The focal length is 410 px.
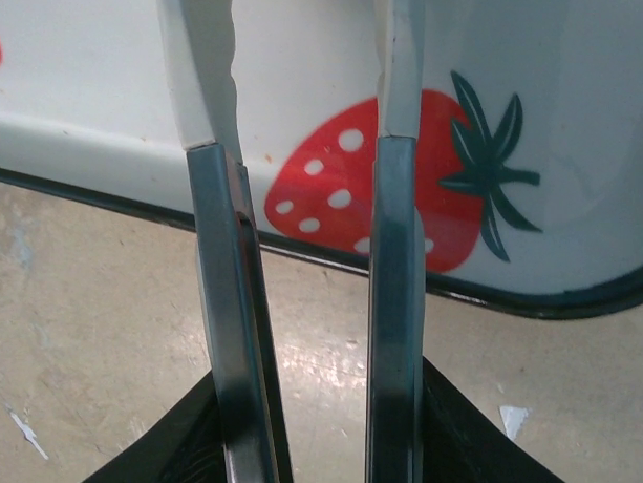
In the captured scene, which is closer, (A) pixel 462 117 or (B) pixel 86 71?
(A) pixel 462 117

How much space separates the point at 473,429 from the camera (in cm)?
6.2

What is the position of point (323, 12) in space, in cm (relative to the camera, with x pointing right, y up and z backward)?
(0.1, 7.4, -13.2)

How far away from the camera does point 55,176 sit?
168 millimetres

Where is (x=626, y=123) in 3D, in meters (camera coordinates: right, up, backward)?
(0.084, 0.033, -0.113)

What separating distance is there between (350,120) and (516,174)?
54mm

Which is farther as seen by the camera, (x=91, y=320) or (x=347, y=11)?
(x=91, y=320)

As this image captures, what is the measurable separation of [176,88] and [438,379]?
73 millimetres

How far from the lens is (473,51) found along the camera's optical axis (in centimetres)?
12.1

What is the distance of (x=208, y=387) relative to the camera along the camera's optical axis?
0.076 metres

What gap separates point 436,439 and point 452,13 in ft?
0.378

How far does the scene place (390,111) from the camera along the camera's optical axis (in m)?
0.076

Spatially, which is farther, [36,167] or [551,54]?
[36,167]

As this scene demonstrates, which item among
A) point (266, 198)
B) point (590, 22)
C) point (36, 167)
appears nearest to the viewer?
point (590, 22)

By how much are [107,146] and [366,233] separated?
0.112m

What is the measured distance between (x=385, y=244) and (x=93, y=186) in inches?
5.41

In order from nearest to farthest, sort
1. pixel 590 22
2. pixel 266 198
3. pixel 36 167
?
pixel 590 22
pixel 266 198
pixel 36 167

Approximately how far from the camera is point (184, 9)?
73 millimetres

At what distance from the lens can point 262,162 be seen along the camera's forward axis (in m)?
0.148

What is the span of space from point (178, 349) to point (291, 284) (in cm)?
6.3

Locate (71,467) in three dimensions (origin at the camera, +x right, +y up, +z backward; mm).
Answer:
(-133, -120, -215)

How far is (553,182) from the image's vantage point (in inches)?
4.78

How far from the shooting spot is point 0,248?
199 millimetres
